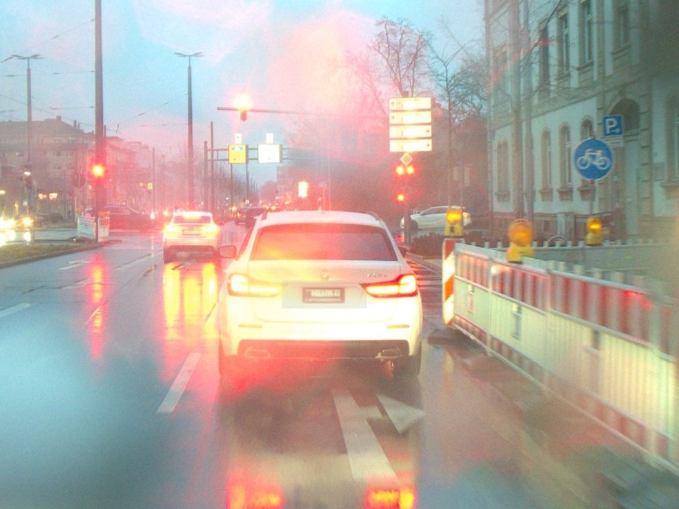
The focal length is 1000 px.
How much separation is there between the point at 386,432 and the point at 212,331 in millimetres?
1563

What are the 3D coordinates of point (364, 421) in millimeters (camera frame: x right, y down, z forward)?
(195, 1248, 7951)

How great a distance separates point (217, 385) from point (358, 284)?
1347mm

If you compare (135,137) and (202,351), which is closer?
(202,351)

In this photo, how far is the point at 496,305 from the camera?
996 centimetres

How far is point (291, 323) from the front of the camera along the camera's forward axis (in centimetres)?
798

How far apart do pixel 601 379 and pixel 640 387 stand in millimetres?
690

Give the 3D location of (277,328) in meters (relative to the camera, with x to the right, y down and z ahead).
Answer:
(-0.49, 0.56, 7.98)

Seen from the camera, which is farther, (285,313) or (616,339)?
(285,313)

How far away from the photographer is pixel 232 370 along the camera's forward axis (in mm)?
7862

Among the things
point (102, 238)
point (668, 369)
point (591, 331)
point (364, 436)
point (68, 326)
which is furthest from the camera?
point (102, 238)

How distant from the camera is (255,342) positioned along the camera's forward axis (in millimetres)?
7934

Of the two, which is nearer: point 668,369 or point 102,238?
point 668,369

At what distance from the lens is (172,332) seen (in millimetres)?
7796

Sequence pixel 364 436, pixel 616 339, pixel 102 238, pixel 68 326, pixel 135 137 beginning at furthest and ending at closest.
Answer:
1. pixel 135 137
2. pixel 102 238
3. pixel 68 326
4. pixel 364 436
5. pixel 616 339

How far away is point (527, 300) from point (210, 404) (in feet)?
9.37

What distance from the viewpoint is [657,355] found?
581cm

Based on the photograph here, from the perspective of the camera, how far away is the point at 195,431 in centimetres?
788

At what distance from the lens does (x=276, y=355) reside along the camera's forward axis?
7.96m

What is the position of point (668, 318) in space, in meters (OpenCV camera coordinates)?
(1.83, 0.34, 5.67)

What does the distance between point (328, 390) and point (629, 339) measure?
2.61m

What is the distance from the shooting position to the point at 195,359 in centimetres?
786

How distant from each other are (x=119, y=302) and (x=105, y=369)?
1976 millimetres
